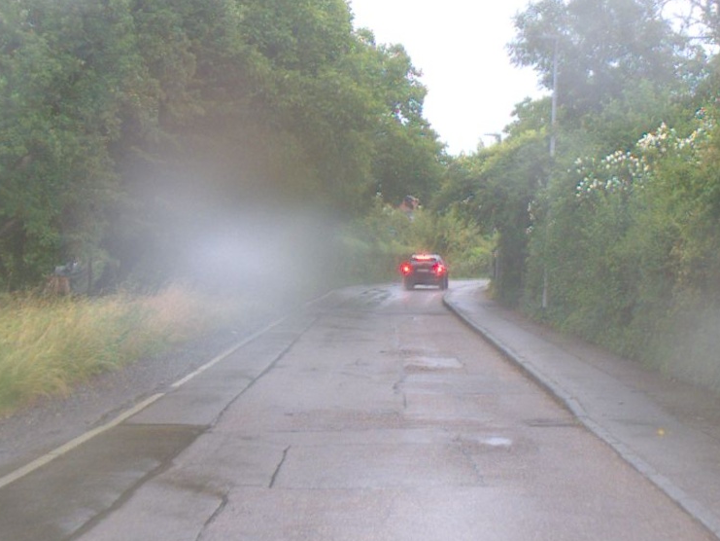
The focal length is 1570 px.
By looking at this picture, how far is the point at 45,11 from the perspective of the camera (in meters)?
28.4

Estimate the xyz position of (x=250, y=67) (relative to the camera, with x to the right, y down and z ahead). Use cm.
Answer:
(-276, -487, 3966)

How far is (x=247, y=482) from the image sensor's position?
1135cm

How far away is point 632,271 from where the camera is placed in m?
23.2

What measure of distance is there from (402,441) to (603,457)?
6.42 ft

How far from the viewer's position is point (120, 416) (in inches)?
654

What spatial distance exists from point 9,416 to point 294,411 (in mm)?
2962

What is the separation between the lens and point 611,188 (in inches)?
1031

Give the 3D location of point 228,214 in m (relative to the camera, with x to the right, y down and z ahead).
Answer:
(-3.31, -1.35, 40.00)

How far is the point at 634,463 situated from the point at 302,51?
32.1 metres

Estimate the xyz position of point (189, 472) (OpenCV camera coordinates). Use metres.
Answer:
(-1.28, 1.44, 11.85)

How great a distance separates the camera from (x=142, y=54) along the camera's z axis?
29404 millimetres

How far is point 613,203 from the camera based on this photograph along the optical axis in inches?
1011

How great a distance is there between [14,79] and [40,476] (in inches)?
629

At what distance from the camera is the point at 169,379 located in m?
20.9

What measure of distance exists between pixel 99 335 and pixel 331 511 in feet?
39.2

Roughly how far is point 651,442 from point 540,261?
935 inches

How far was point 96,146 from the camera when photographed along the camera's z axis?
33.6 m
